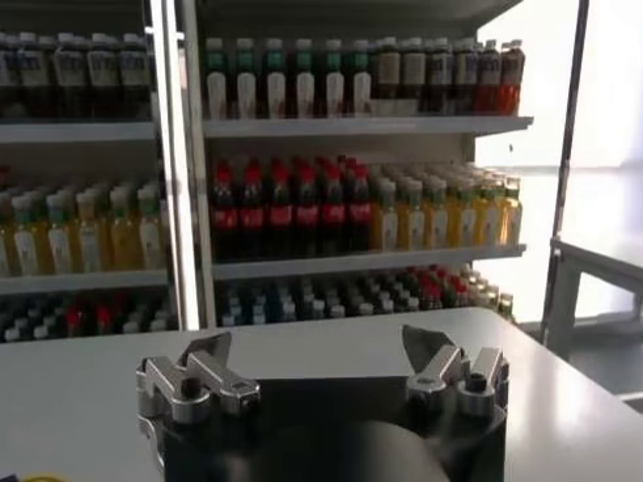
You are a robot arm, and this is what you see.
From where this photo was taken, how far away is pixel (499, 32)? Reply in plain English.
Answer:
The depth is 1.559 m.
How far into the scene is pixel (252, 330), counting from the camera? Reply in plain English.
Answer:
It's roughly 0.589 m from the lens.
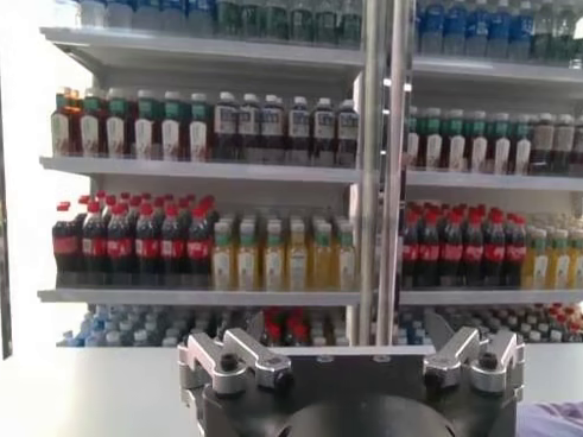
From where this photo was taken, how far away is pixel (441, 229)? Reply in plain English.
Answer:
The depth is 1.190 m.
How far into the scene is pixel (209, 280), counting from the camera? Reply in plain English.
Answer:
It's roughly 1.157 m from the lens.
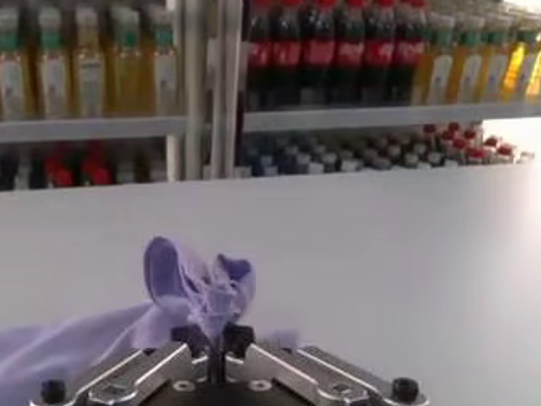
From where this photo was taken, how far away is pixel (384, 266)? Reply in plain English.
Answer:
The depth is 0.437 m.
How far into the scene is pixel (263, 207), counting from the camera? Reply in plain English.
Answer:
It's roughly 0.511 m from the lens.
